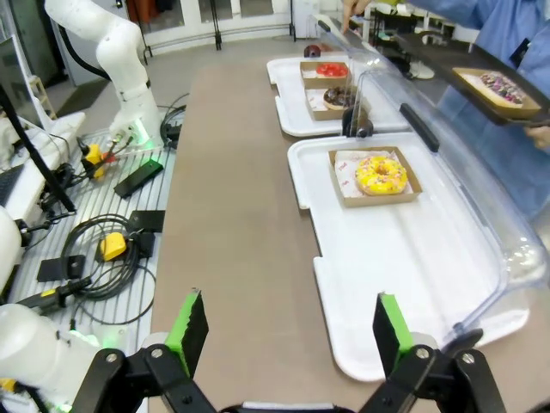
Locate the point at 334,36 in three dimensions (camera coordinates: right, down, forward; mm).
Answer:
(133, -399, 618)

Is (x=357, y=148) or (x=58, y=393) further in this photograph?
(x=357, y=148)

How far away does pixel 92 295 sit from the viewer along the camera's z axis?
58.2 cm

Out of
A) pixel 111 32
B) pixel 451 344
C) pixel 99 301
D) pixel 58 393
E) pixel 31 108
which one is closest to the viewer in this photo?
pixel 451 344

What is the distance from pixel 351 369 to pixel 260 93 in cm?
73.7

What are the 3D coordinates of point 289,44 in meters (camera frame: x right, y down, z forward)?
(0.171, -2.173, 3.604)

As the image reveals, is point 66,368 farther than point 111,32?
No

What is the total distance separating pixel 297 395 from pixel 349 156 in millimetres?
429

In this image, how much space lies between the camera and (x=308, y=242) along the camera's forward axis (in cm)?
48.2

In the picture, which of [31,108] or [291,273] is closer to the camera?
[291,273]

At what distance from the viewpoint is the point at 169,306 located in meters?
0.419

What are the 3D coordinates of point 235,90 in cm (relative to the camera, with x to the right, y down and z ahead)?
(-11.9, -35.9, 86.0)

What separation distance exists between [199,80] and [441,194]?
80.7 centimetres

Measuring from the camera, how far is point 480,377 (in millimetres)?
71

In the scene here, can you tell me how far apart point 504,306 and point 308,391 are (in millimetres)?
314

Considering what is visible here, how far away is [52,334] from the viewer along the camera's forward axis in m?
0.345

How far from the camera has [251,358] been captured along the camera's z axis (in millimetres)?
365

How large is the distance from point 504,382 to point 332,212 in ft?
1.253

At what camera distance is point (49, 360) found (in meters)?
0.311

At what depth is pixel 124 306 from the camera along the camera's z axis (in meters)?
0.579

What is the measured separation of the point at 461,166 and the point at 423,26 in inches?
135.86

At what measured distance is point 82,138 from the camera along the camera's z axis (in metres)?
1.033

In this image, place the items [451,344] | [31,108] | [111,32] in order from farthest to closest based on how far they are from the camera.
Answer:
1. [31,108]
2. [111,32]
3. [451,344]
